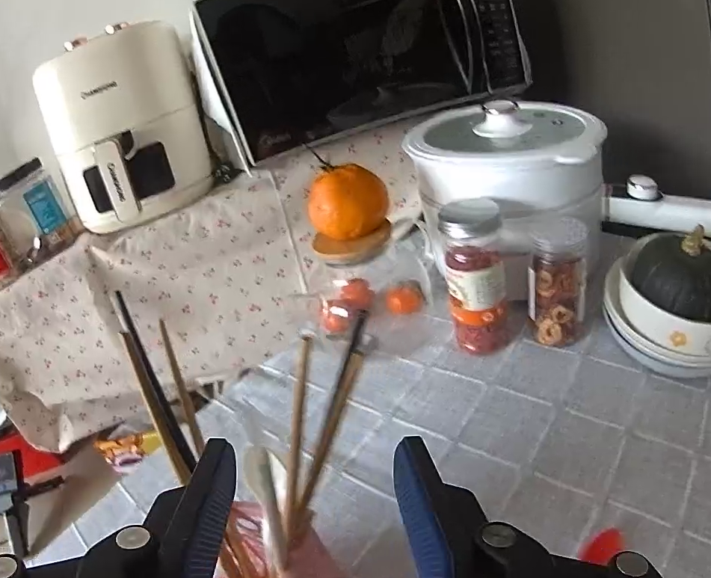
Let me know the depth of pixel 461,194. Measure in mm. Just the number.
446
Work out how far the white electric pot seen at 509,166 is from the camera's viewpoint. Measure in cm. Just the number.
40.7
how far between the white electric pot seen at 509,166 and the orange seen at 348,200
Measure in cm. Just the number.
15.5
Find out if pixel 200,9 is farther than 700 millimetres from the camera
no
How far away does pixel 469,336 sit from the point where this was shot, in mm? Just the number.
450
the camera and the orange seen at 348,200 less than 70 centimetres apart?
yes
